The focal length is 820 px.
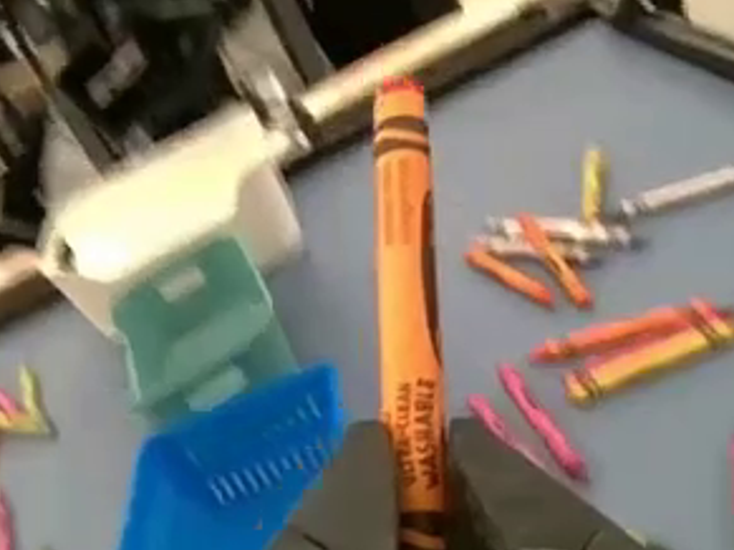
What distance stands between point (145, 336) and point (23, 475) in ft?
0.41

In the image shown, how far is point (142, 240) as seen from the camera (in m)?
0.66

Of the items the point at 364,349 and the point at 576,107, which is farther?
the point at 576,107

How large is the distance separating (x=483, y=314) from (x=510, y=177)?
0.15 meters

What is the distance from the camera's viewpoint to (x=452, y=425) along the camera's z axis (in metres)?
0.10

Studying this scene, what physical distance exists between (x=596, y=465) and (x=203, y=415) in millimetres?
193

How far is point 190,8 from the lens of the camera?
522 millimetres

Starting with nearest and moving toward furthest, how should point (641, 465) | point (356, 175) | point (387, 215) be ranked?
point (387, 215)
point (641, 465)
point (356, 175)

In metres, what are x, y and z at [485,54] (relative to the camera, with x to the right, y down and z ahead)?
(0.108, -0.201, 0.772)

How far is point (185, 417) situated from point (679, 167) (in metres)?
0.34

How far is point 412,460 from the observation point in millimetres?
98

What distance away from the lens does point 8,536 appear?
493 mm

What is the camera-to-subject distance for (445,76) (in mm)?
766

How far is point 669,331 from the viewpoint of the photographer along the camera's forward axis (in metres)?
0.40

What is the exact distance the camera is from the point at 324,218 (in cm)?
67.0

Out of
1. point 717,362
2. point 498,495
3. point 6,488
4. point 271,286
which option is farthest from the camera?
point 271,286

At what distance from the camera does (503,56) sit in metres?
0.76

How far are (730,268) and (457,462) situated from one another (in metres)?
0.38

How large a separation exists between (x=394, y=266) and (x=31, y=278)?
758 mm

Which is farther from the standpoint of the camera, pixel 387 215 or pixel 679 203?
pixel 679 203

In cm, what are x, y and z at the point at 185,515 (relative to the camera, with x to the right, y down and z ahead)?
(-9.4, 12.4, 41.1)

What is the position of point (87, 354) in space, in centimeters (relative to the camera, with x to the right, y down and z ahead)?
(-22.6, 6.4, 65.0)

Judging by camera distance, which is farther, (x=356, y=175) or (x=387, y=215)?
(x=356, y=175)
